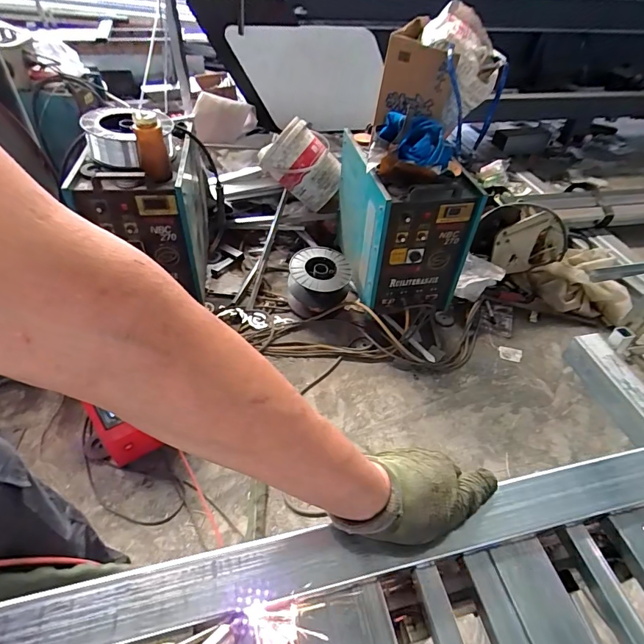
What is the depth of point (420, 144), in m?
1.258
